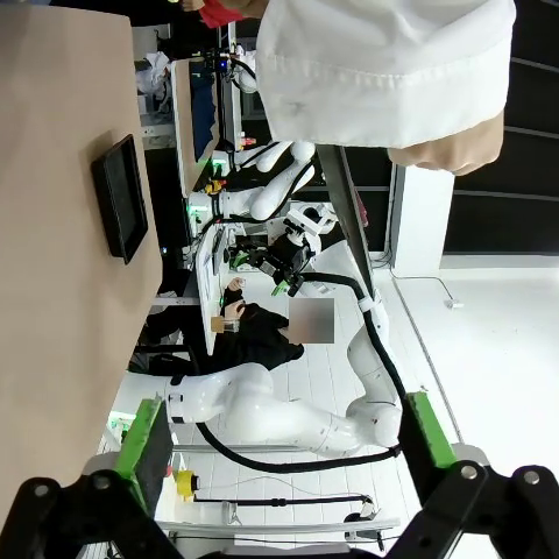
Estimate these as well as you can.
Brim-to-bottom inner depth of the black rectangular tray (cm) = 1.8
